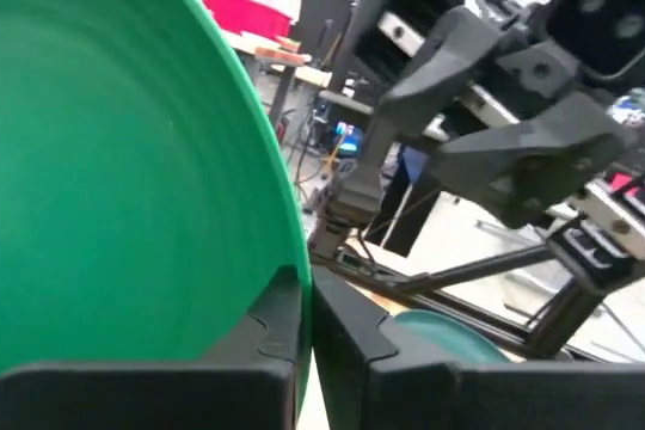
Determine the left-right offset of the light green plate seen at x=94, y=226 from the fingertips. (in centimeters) Left by 8.0 cm
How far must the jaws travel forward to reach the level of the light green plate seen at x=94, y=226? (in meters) 0.045 m
